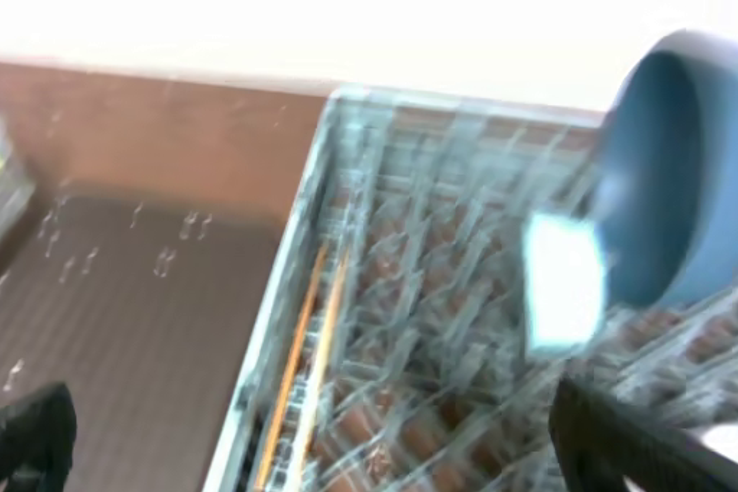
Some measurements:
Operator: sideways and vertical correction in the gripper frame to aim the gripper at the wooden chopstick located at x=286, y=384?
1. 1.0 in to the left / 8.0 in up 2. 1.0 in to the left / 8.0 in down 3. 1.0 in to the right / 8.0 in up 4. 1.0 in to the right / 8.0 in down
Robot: 2. 1.0 in to the left / 8.0 in down
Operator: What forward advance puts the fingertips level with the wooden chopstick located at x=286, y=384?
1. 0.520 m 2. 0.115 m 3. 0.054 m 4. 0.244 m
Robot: 4. 0.244 m
